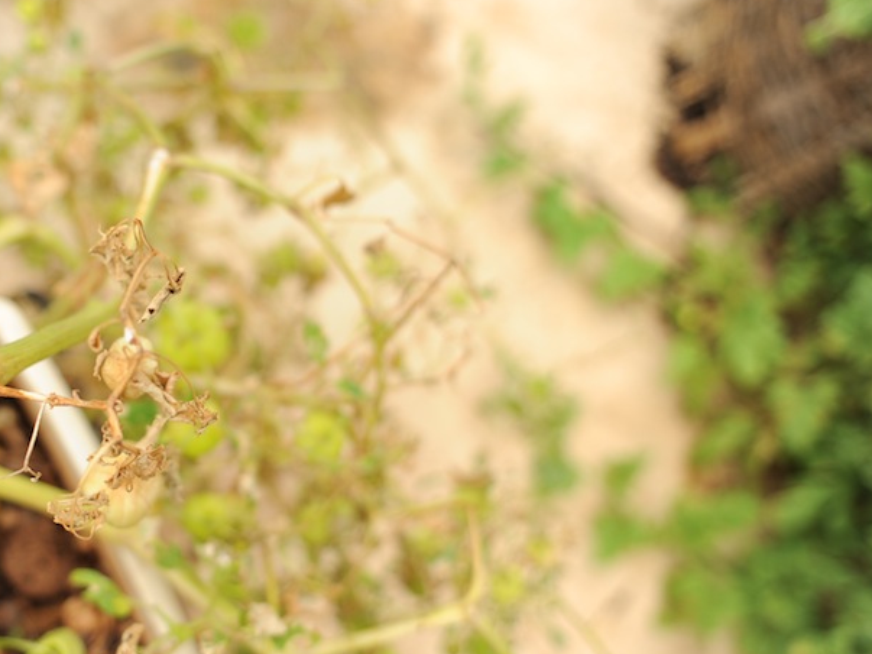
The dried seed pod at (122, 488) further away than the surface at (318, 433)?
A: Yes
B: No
B: No
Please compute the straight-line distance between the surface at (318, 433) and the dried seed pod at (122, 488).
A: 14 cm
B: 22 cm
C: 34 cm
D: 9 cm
D: 9 cm
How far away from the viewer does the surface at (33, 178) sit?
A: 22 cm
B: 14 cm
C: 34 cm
C: 34 cm
